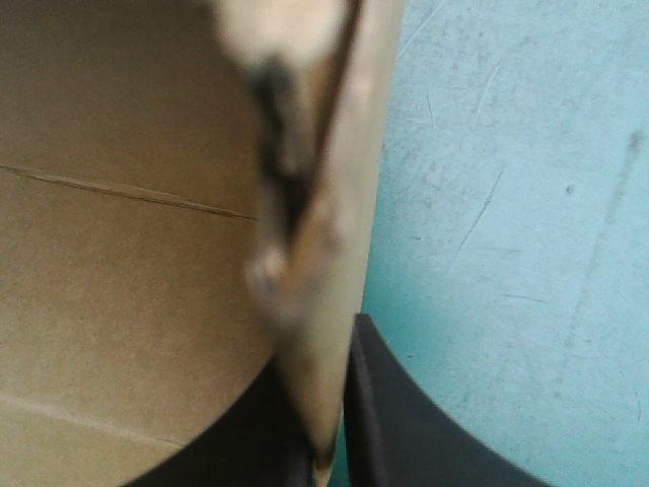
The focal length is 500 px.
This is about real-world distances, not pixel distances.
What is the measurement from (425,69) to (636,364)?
0.547ft

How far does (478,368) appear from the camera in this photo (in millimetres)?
232

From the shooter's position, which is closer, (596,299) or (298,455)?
(298,455)

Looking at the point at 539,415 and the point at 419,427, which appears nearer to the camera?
the point at 419,427

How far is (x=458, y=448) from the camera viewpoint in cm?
6.8

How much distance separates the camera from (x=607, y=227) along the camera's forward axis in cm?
23.2

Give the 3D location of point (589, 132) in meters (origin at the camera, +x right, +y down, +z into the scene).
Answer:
(0.125, -0.041, 0.237)

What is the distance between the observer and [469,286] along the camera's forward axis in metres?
0.24

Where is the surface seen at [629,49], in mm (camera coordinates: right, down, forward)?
(145, -81, 239)

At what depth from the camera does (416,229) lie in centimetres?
24.1

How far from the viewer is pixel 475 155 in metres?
0.24

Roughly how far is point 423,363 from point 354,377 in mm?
154

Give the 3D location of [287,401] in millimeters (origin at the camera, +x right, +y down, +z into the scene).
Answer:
(-6, 29, 81)

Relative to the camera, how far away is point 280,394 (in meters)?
0.08

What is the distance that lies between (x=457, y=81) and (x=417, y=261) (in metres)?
0.09

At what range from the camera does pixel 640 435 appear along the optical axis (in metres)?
0.22

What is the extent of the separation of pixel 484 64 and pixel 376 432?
0.705ft

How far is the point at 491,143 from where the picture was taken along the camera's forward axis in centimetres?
24.1

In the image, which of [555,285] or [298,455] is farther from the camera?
[555,285]

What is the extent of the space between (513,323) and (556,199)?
61 mm

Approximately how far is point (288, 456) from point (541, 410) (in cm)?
20.0
